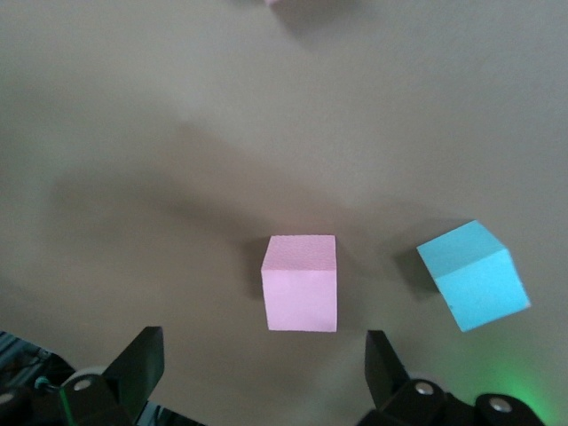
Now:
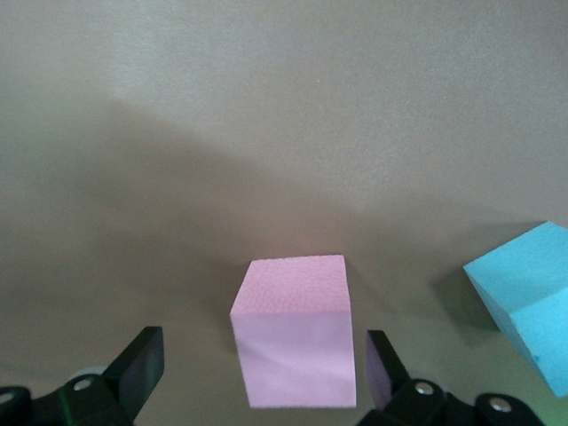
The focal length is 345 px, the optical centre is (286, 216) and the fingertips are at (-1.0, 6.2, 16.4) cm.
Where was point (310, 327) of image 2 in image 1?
[310, 282]
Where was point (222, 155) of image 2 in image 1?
[255, 163]
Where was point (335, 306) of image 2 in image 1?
[327, 269]
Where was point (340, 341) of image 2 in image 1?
[328, 291]
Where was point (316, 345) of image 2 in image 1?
[314, 294]
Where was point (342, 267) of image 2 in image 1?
[333, 244]
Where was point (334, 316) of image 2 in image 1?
[326, 276]
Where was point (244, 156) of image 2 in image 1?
[270, 164]
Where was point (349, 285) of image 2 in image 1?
[337, 256]
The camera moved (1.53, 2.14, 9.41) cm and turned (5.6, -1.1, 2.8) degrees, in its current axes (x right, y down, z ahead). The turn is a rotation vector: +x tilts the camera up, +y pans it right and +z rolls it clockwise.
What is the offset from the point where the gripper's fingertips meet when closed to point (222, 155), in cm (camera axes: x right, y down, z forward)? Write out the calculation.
Same point in image 1: (255, 163)
Lens distortion: small
Without the rotation = (255, 163) rotated by (-5.6, 1.1, -2.8) degrees = (260, 199)
Shift in y = 199 - 155 = 44 px
Pixels from centre = 199 - 216 = -17 px
Depth = (focal length * move down - pixels from centre * move ahead) / shift = (345 * 2.14 - (-17) * 9.41) / 44 = (738.3 - (-159.97)) / 44 = 898.27 / 44 = 20.4 cm
Right of the camera = (x - centre x) * depth / focal length = (222 - 286) * 20.4 / 345 = -3.8 cm
Down from the camera = (y - centre y) * depth / focal length = (155 - 216) * 20.4 / 345 = -3.6 cm
From the fingertips = (right, down, depth) - fingertips = (-3.8, -3.6, 20.4) - (-1.0, 6.2, 16.4) = (-2.8, -9.8, 4.0) cm
If I closed now, would that point be between the fingertips? no
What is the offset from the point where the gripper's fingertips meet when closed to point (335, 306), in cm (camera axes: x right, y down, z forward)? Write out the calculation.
Same point in image 1: (327, 269)
Lens distortion: small
Without the rotation = (327, 269) rotated by (-5.6, 1.1, -2.8) degrees = (338, 302)
Shift in y = 302 - 306 = -4 px, too small to triangulate
Depth ≈ 16.5 cm
Right of the camera = (x - centre x) * depth / focal length = (335 - 286) * 16.5 / 345 = 2.3 cm
Down from the camera = (y - centre y) * depth / focal length = (306 - 216) * 16.5 / 345 = 4.3 cm
From the fingertips = (right, down, depth) - fingertips = (2.3, 4.3, 16.5) - (-1.0, 6.2, 16.4) = (3.3, -1.9, 0.1) cm
If I closed now, would that point be between the fingertips? no
